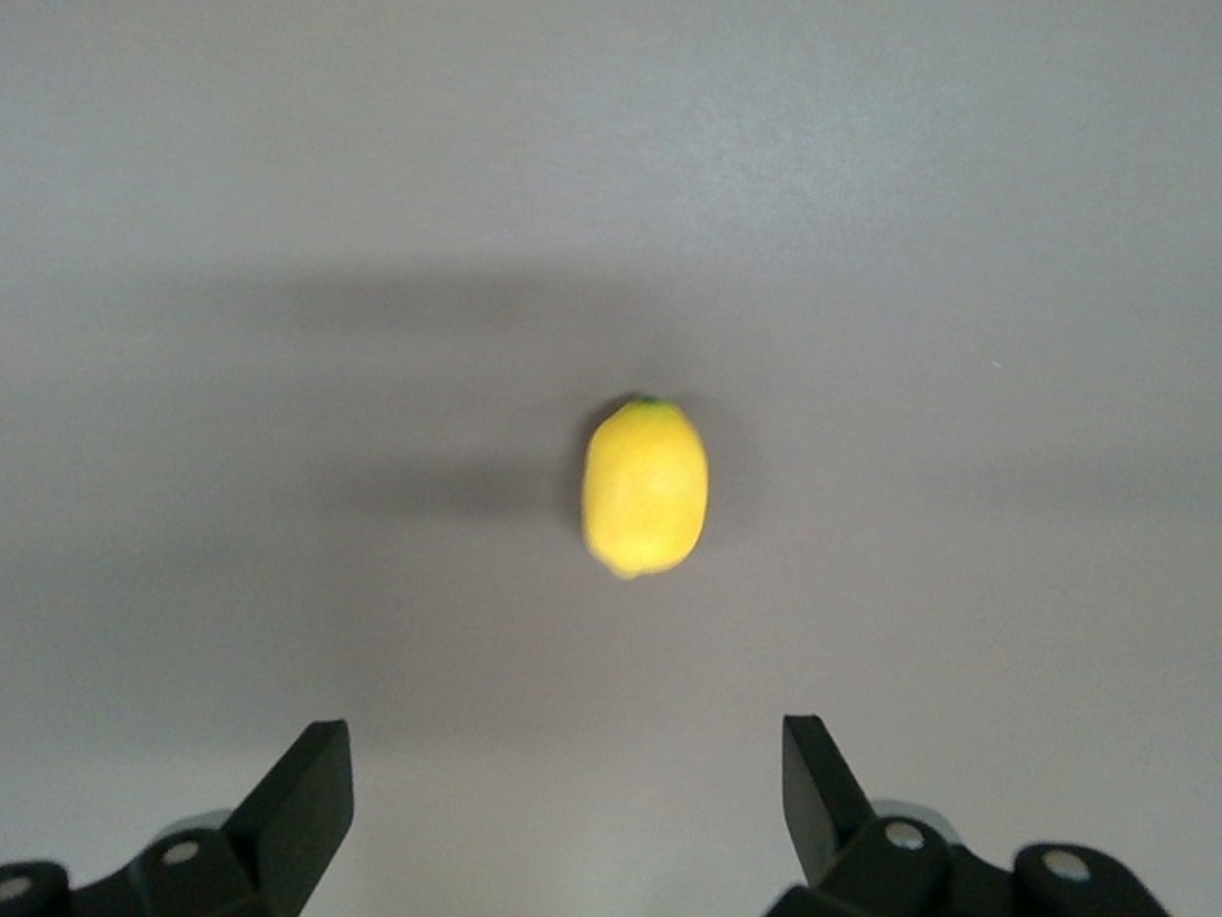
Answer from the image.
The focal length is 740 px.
What does the lemon measure lengthwise?
(1) 8.5 cm
(2) 4.2 cm
Answer: 1
What distance is the lemon from the camera at?
(1) 22.5 cm
(2) 34.5 cm
Answer: 2
From this photo, how wide is the lemon?
(1) 11.7 cm
(2) 6.0 cm
(3) 22.8 cm
(4) 3.1 cm
Answer: 2
